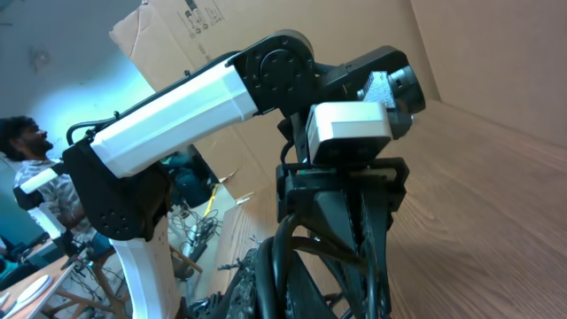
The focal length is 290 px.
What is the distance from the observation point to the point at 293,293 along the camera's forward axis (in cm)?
6.4

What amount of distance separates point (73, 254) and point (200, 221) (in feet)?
4.951

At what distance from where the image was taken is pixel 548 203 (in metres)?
0.447

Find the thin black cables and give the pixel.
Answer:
[275,260]

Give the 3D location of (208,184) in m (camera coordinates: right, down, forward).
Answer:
(-0.929, 0.340, 3.688)

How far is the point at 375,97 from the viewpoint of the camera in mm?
246

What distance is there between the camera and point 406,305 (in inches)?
17.14

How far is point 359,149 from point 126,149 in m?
0.246

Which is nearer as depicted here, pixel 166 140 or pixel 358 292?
pixel 358 292

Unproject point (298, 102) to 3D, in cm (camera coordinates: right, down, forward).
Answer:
(1.5, -4.9, 25.4)

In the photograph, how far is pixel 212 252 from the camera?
2.549m

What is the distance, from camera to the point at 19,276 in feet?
7.909

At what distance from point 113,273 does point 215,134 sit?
2.261 metres

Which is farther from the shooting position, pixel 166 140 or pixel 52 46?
pixel 52 46

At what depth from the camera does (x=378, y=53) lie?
25.6 cm

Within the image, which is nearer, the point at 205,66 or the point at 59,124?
the point at 205,66

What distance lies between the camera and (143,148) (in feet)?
0.991

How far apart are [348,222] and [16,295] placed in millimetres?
2241
